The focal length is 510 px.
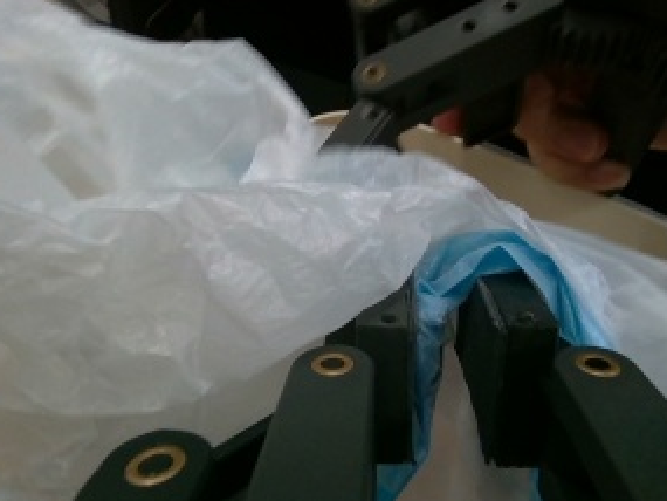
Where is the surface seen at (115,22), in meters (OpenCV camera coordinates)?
(-0.623, -0.660, 1.543)

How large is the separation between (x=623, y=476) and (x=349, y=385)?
0.118 ft

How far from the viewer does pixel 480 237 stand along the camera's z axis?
0.304 ft

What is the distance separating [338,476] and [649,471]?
0.111ft

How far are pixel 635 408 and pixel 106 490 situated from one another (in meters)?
0.06

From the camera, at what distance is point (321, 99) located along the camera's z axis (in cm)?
158.1

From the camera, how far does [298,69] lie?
5.116 feet

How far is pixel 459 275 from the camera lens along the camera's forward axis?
0.305 feet

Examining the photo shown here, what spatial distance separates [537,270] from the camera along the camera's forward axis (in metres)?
0.09

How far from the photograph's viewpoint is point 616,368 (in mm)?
70

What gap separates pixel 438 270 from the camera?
0.10m

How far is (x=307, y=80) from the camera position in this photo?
1565mm

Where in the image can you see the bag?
(125, 244)

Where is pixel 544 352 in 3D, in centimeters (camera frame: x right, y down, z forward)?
(3.2, 1.6, 7.5)
